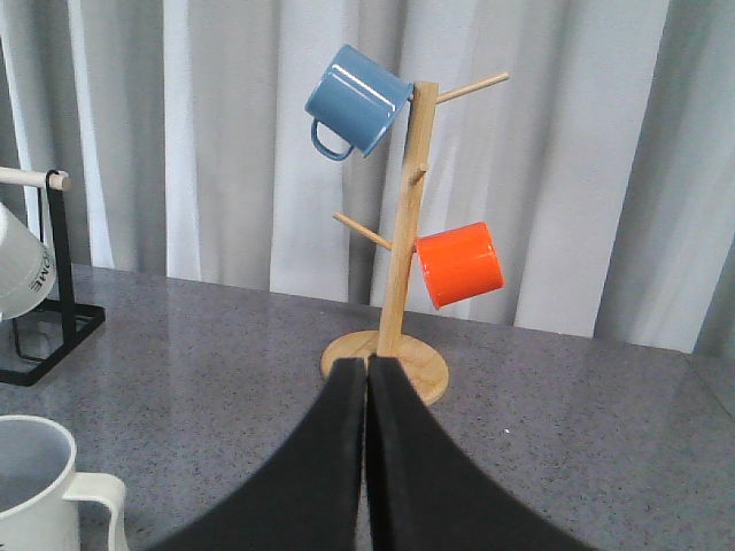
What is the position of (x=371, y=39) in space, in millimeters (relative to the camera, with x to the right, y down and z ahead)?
(9, -244, 621)

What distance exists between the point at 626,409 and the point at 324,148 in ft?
1.285

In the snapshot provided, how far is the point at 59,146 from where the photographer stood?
0.713 meters

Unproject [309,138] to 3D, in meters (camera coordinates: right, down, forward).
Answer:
(-0.063, -0.144, 0.656)

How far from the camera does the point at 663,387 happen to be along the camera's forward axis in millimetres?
613

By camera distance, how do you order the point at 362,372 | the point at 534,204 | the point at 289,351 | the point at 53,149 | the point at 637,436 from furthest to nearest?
1. the point at 53,149
2. the point at 534,204
3. the point at 289,351
4. the point at 637,436
5. the point at 362,372

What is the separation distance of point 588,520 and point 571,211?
12.99 inches

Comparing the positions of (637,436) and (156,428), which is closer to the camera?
(156,428)

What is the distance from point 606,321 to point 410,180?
368mm

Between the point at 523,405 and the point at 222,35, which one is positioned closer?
the point at 523,405

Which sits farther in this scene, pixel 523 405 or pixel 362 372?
pixel 523 405

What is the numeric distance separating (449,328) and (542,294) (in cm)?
11.9

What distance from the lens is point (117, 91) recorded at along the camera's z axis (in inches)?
26.32

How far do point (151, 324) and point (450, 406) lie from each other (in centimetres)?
33.4

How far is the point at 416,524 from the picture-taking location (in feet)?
0.198

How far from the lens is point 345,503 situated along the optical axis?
0.065 meters

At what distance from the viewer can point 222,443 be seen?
46.6cm

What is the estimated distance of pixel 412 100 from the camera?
1.565 ft

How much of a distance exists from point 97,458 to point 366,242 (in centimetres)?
39.2

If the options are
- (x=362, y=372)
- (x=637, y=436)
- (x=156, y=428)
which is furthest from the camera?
(x=637, y=436)

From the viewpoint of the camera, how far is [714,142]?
1.930 feet

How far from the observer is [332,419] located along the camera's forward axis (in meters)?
0.087

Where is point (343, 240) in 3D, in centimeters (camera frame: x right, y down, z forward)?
(-2.4, -2.7, 69.5)
